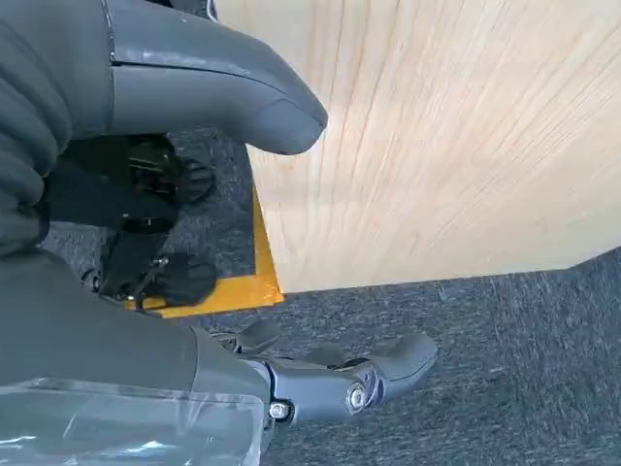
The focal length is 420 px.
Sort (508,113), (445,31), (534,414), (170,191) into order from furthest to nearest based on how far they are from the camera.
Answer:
(534,414) > (170,191) > (508,113) > (445,31)

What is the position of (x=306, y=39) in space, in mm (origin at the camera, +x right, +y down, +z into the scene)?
(-2, -102, 221)

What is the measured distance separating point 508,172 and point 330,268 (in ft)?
1.09

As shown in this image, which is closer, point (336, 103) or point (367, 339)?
point (336, 103)

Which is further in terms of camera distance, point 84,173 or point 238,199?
point 238,199

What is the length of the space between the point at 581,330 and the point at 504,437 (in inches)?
9.63

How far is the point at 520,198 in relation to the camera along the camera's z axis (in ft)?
1.45

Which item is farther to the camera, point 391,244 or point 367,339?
point 367,339

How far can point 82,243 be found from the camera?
805 mm

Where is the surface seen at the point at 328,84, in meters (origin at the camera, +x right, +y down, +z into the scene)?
(0.011, -0.090, 0.255)

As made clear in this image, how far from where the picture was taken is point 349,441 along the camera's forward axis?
0.72 metres

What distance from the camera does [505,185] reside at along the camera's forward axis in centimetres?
41.0

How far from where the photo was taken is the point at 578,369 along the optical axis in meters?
0.73

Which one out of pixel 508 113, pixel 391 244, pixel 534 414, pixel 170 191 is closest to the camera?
pixel 508 113

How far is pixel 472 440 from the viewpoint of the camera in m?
0.70

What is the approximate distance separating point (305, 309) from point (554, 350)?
46.2cm

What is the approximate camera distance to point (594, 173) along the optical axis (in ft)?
1.29

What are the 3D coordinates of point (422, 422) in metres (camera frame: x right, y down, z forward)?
(0.196, 0.331, 0.719)

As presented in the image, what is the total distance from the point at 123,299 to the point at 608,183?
71.7 centimetres

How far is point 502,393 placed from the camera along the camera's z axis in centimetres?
72.6

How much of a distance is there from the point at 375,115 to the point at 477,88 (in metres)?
0.07

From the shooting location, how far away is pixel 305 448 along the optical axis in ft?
2.35

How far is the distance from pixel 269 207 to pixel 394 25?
0.23 metres
